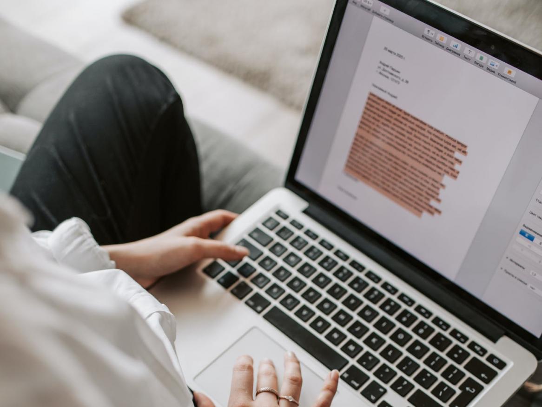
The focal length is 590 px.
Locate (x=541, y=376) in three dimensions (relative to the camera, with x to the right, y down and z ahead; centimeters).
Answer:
(32, 20, 69)

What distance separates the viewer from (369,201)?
73 cm

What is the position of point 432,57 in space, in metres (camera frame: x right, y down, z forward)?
(0.17, -0.15, 0.61)

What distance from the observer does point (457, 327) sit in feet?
2.25

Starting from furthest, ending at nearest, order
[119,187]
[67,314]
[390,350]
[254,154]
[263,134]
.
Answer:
[263,134]
[254,154]
[119,187]
[390,350]
[67,314]

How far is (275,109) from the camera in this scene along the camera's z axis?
1.65 m

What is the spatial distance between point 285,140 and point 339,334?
0.97 m

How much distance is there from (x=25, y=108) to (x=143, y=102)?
34 cm

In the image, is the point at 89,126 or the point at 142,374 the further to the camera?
the point at 89,126

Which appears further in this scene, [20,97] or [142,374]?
[20,97]

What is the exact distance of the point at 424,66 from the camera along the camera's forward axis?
0.62 m

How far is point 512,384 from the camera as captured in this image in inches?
25.1

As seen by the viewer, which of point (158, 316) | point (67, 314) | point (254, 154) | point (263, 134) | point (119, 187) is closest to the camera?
point (67, 314)

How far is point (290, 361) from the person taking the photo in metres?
0.63

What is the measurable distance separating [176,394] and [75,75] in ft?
2.88

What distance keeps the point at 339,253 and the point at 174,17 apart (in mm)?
1306

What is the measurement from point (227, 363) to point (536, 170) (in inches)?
14.9

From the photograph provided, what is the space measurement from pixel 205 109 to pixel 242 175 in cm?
68

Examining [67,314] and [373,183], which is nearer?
[67,314]

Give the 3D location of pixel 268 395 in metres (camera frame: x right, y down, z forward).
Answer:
(0.00, 0.19, 0.59)

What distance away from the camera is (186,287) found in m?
0.72

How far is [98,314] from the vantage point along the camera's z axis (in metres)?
0.27

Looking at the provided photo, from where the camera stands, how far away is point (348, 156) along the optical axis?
2.38ft
